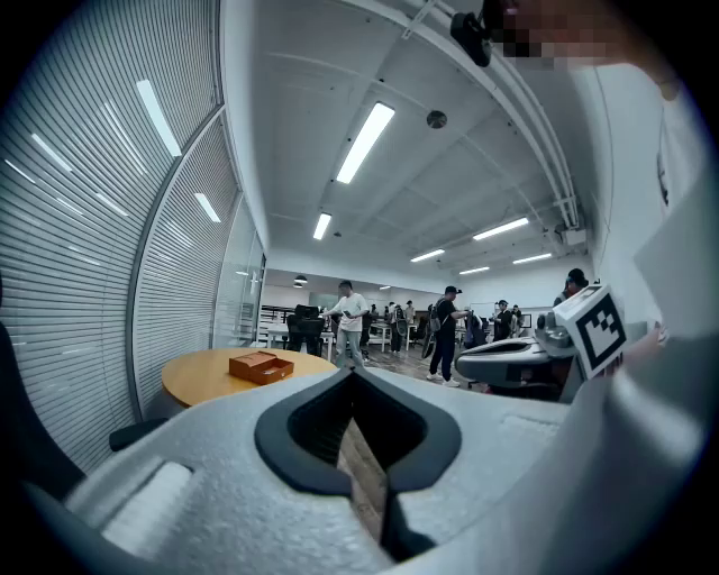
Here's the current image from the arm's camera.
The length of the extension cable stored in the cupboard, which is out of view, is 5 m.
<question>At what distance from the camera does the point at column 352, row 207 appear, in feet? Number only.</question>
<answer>13.3</answer>
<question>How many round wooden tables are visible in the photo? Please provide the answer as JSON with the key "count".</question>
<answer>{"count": 1}</answer>
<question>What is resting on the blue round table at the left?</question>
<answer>The table is light wood-coloured, not blue; a reddish-brown box rests on it.</answer>
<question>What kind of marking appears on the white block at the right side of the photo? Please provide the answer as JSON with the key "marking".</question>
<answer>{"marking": "black and white square fiducial marker"}</answer>
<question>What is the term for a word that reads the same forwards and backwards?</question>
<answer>A word that reads the same forwards and backwards is called a palindrome.</answer>
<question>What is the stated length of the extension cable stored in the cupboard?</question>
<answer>The extension cable is stated to be 5 m long.</answer>
